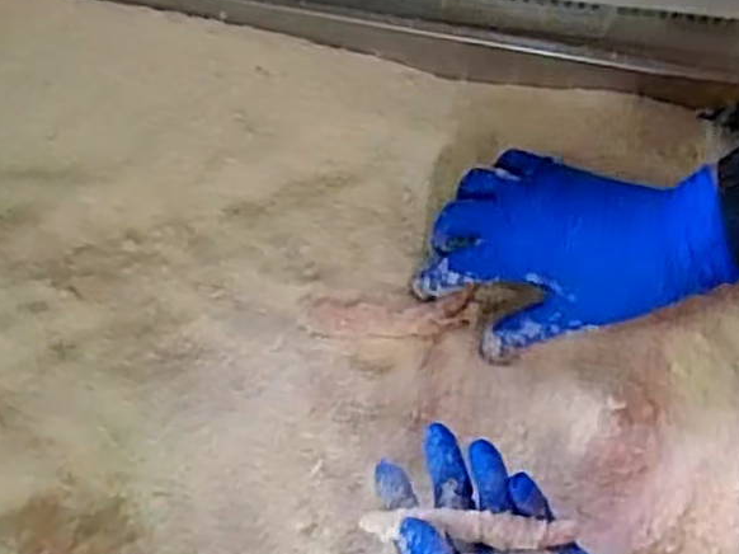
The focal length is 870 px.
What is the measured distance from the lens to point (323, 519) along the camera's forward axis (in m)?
0.474

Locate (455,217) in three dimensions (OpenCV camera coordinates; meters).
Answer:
(0.048, -0.033, 0.490)

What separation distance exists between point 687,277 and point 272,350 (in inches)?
9.17

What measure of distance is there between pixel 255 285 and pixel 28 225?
0.496 ft

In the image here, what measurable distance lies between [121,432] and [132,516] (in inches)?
1.97

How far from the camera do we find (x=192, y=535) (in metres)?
0.467

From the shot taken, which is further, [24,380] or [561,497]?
[24,380]

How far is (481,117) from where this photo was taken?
53.9cm

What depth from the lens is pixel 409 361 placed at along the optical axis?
0.510 metres

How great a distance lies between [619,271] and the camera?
449 mm

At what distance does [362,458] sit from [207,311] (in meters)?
0.132

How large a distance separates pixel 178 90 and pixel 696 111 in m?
0.322

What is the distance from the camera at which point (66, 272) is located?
0.547 meters

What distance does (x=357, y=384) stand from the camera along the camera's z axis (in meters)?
0.508

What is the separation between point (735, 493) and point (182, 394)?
0.310 metres

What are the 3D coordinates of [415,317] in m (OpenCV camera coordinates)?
(0.027, 0.024, 0.509)

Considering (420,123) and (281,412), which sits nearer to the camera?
(281,412)

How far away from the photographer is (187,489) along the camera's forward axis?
1.571ft

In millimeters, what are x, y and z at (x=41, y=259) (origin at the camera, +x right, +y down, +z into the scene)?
(-206, -11, 545)

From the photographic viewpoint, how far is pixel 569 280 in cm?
45.6

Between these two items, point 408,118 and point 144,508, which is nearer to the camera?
point 144,508
